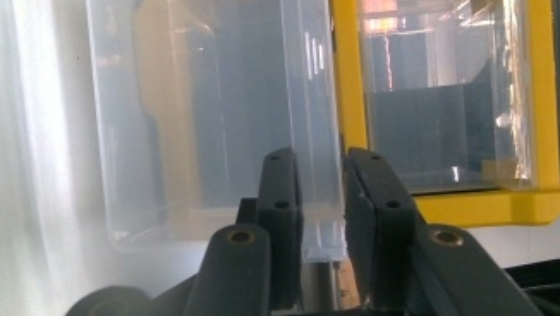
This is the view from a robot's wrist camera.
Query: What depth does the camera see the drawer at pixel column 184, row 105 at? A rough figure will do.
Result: About 17 centimetres
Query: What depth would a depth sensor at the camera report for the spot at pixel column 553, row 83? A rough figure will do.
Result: About 18 centimetres
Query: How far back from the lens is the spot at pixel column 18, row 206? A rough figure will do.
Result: About 12 centimetres
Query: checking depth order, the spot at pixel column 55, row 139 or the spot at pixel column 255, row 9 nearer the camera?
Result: The spot at pixel column 55, row 139
